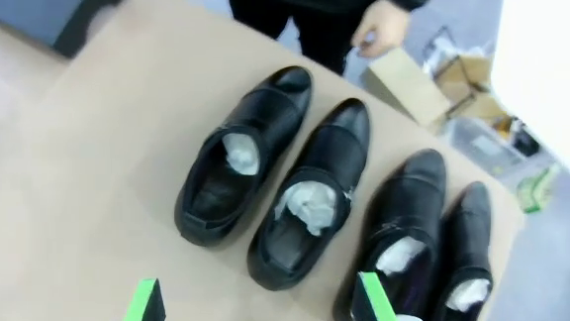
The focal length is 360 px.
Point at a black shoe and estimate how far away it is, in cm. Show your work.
Pixel: (316, 191)
Opposite edges: (285, 179), (349, 214)
Apparent span = sqrt((349 - 285)^2 + (214 - 179)^2) = 73 px
True span ≈ 7.9 cm
Depth = focal length * true span / apparent span = 360 * 7.9 / 73 = 39.0 cm
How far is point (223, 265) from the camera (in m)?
0.42
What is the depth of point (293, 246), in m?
0.40
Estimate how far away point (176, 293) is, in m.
0.41
